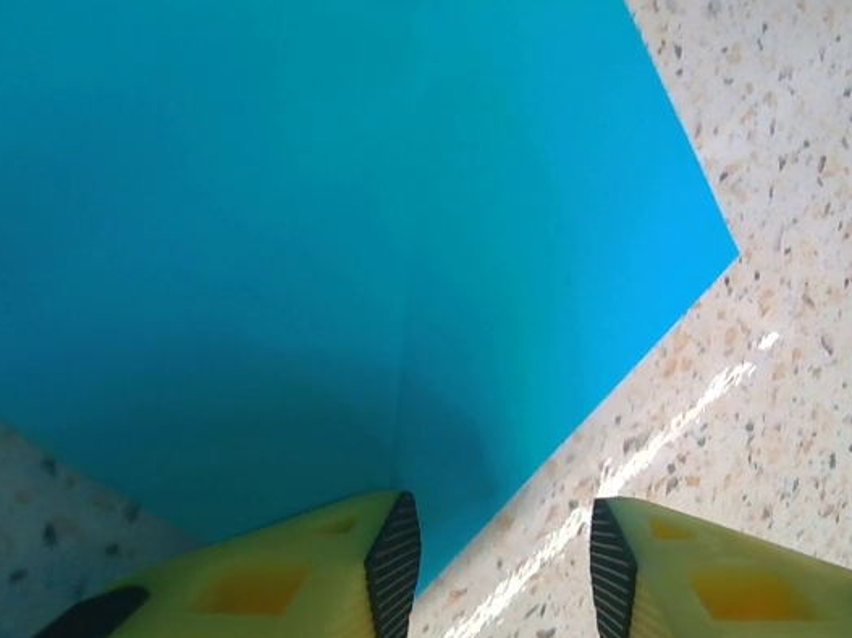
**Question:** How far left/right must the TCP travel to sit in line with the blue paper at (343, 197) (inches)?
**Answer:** It's 0.8 inches left.

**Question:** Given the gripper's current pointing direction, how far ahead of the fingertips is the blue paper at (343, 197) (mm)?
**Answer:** About 11 millimeters along the axis.

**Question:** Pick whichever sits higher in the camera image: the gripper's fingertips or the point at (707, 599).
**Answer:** The gripper's fingertips are higher in the camera image.

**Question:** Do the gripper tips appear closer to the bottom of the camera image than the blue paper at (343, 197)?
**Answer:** Yes.

